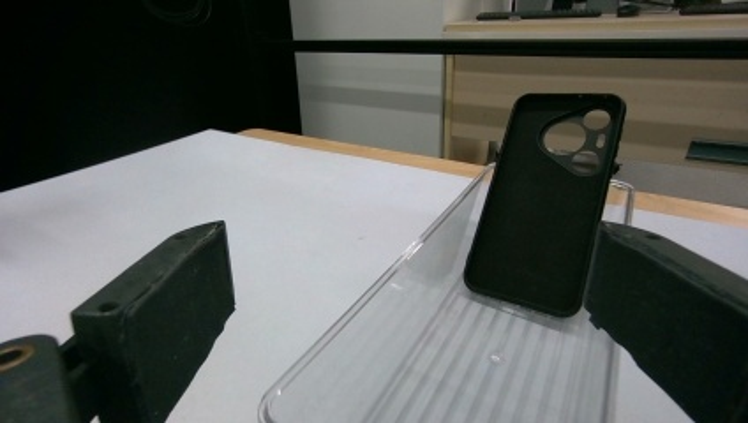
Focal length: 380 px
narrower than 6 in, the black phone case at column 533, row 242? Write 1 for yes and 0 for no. 1
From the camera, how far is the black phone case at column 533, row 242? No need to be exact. The depth is 27 cm.
